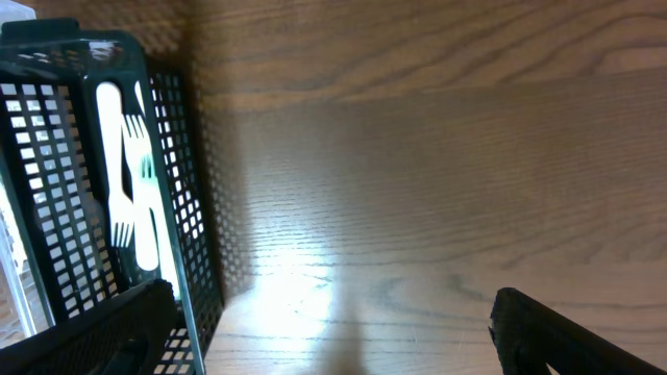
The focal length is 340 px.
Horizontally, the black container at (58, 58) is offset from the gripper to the left.
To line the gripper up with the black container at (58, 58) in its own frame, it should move 20.8 centimeters left and 5.3 centimeters up.
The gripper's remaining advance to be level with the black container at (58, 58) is 19.9 centimeters.
